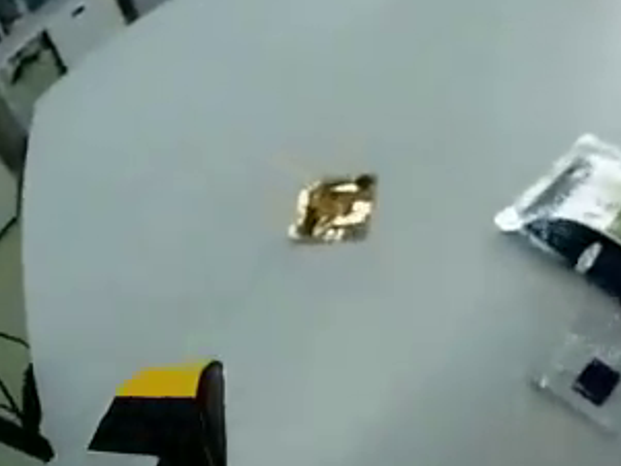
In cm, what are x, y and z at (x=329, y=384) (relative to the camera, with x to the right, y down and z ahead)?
(0.7, 9.3, 26.1)

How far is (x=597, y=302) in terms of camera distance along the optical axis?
21.8cm

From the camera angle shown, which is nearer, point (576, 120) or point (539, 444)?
point (539, 444)

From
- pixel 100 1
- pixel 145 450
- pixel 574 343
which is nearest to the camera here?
pixel 145 450

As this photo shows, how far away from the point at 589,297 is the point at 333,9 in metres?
0.510

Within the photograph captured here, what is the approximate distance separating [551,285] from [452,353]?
0.245 ft

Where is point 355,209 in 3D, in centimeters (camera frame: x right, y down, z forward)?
(3.5, -1.8, 33.2)

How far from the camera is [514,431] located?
0.201 meters

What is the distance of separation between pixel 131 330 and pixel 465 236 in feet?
0.926

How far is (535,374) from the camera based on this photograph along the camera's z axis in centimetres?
21.3

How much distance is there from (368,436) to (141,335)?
20.4cm

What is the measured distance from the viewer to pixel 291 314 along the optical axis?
0.983 feet

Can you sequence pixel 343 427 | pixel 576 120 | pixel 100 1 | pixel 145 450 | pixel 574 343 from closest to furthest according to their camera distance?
pixel 145 450, pixel 574 343, pixel 343 427, pixel 576 120, pixel 100 1

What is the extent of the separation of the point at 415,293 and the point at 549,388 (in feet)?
0.338

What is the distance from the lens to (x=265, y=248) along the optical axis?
13.50 inches

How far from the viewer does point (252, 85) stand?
1.631ft

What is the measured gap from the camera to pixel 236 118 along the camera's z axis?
467 mm

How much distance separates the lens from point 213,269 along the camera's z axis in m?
0.351

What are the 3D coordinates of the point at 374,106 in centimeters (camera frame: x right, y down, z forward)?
(5.8, -11.8, 39.6)

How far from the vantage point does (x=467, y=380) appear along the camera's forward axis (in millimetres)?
228

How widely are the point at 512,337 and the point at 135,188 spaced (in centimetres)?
40.4

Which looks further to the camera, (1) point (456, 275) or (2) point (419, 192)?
(2) point (419, 192)

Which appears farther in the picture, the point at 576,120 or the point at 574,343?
the point at 576,120
